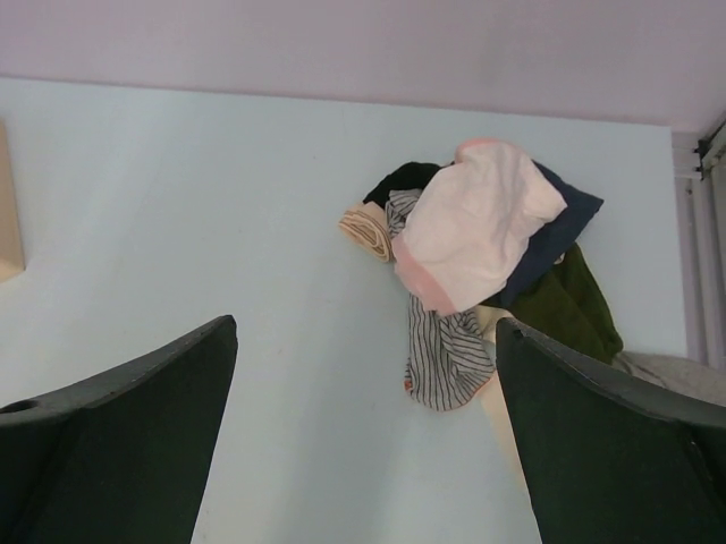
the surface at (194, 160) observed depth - 63.5 centimeters
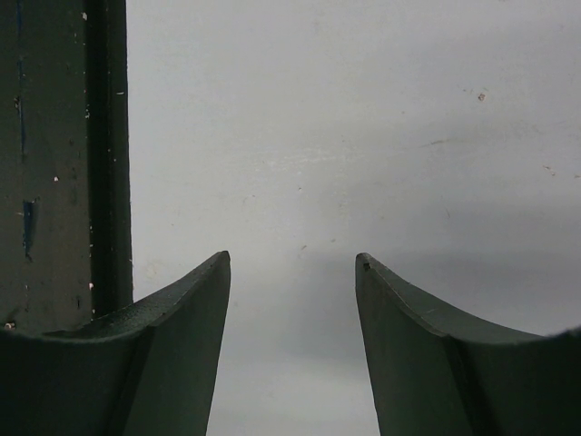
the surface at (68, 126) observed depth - 27.9 centimeters
